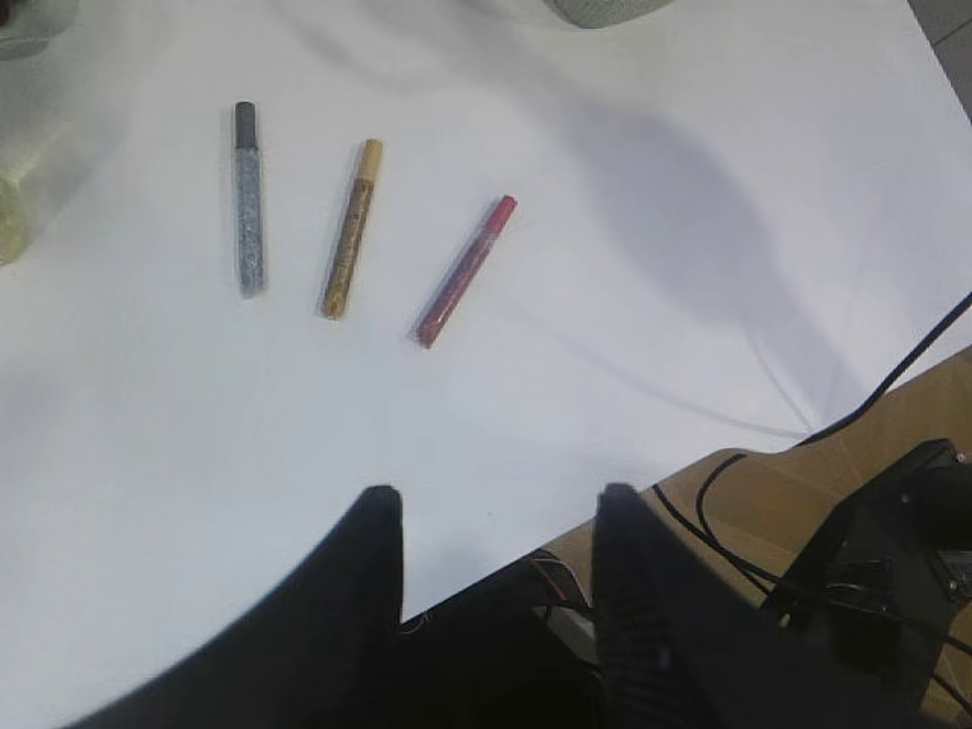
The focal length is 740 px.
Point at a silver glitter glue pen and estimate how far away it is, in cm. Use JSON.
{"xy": [245, 155], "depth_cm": 48.0}
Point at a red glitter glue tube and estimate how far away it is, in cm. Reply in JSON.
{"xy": [450, 295], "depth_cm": 50.5}
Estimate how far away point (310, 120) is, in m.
0.511
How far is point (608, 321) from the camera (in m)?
0.553
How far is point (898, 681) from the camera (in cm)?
54.1
